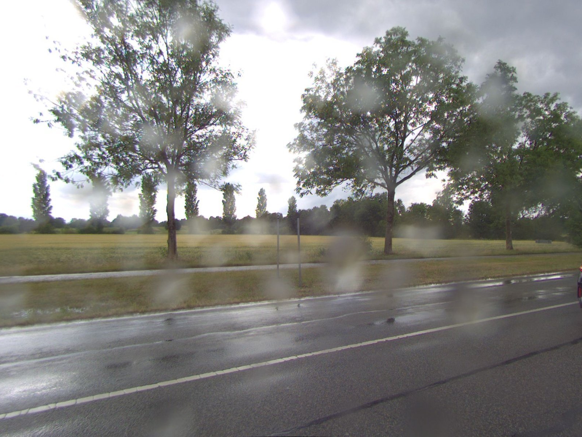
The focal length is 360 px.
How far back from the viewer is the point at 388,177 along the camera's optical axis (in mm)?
23033

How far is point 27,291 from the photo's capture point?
8536 mm

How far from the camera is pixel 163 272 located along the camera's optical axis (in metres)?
11.8

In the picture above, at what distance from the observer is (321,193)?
24115 mm

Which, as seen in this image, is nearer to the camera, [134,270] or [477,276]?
[477,276]

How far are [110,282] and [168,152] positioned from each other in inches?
329

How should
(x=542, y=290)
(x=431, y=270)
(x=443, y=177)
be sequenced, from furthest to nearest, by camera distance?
(x=443, y=177) → (x=431, y=270) → (x=542, y=290)

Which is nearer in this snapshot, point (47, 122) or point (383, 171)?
point (47, 122)

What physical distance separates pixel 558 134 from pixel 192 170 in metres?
26.5

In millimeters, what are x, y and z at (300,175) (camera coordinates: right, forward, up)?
(487, 18549, 2135)

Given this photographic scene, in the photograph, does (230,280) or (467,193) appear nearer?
(230,280)

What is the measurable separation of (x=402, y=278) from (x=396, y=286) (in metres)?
1.04

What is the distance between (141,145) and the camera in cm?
1218

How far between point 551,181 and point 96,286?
104 ft

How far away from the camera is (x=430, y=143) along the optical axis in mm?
19347

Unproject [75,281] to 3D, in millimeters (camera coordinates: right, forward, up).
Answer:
(-6030, 10010, -1682)

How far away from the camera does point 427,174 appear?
18.6 meters

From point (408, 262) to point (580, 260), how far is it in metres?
10.9

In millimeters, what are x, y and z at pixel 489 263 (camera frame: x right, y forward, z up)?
(9128, 16419, -1967)

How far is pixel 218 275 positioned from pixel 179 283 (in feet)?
5.36

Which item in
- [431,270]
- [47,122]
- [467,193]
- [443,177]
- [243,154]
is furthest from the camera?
[443,177]

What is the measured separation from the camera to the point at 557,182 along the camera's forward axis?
83.0 ft

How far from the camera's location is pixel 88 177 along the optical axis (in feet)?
48.2
